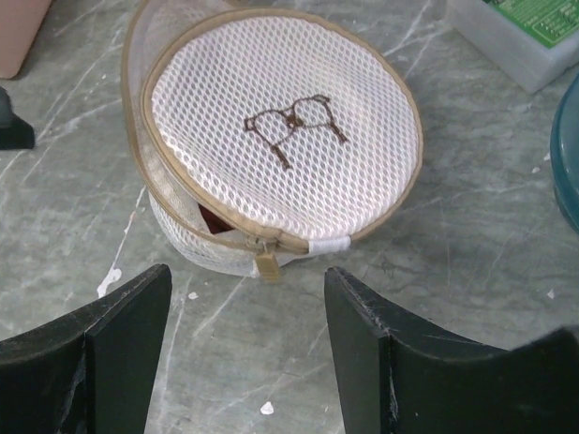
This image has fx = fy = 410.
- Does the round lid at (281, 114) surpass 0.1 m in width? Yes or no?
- Yes.
